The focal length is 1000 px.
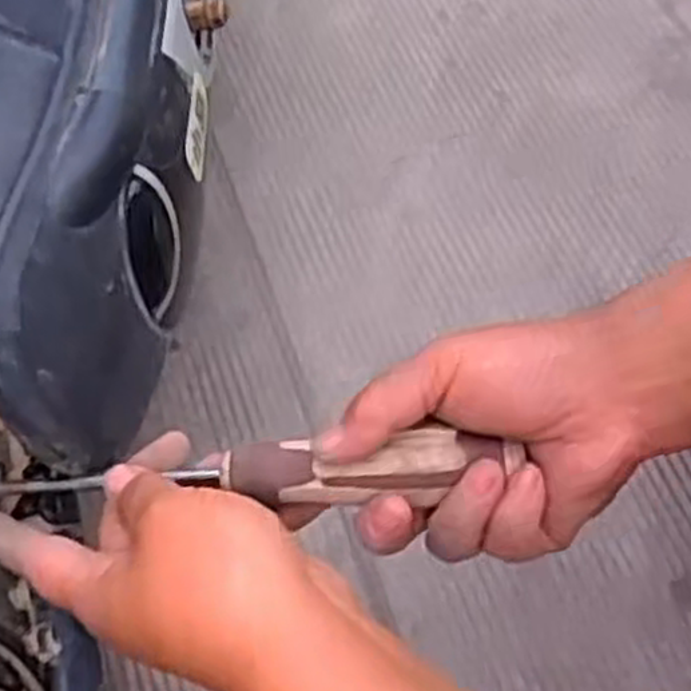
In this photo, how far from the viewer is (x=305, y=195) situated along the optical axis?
0.76 meters

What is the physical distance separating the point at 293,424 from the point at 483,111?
0.995 ft

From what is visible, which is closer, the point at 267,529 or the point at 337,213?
the point at 267,529

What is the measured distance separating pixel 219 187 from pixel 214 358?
0.455 feet

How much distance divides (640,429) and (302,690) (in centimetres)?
15.0

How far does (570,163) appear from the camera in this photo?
751mm

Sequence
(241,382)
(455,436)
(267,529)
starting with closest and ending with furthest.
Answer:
1. (267,529)
2. (455,436)
3. (241,382)

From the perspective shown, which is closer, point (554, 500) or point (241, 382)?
point (554, 500)

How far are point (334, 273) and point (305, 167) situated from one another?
3.83 inches

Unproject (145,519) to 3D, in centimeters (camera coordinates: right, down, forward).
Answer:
(-6.9, 5.9, 35.7)

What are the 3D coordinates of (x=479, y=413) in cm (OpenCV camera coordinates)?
(4.9, 2.4, 36.9)

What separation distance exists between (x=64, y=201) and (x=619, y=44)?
557 mm

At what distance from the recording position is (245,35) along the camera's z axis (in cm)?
83.2

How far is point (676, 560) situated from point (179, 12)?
42.4cm

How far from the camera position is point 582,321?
0.37 metres

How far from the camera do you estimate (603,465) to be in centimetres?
36.6

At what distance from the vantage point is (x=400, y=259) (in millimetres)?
730

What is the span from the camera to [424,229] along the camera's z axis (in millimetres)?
742

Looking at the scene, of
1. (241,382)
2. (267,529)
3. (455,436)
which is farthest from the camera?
(241,382)

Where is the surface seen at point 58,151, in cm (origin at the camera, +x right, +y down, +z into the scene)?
(-11.4, -7.8, 39.9)

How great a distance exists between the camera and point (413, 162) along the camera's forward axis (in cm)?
76.8

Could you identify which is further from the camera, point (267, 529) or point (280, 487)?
point (280, 487)

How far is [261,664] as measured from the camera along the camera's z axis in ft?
1.03
